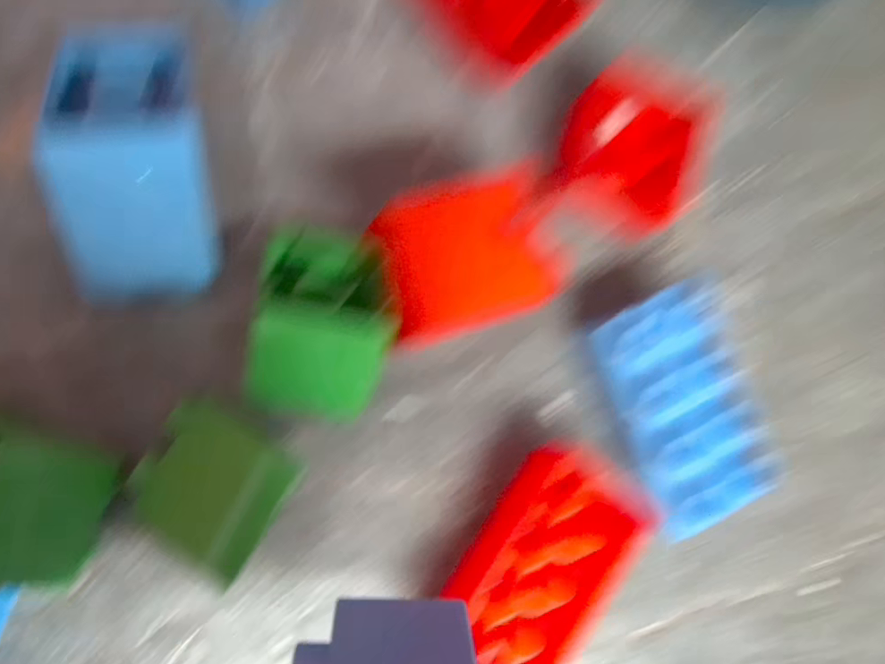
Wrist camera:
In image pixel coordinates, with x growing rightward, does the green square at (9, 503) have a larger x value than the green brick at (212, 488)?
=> No.
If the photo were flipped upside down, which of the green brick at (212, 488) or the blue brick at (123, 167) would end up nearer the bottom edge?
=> The blue brick.
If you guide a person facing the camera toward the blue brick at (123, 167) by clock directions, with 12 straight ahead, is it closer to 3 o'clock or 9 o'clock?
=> 3 o'clock.
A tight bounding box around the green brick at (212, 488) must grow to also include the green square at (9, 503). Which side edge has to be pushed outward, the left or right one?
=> Left.
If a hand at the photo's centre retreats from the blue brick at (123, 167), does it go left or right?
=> Right.
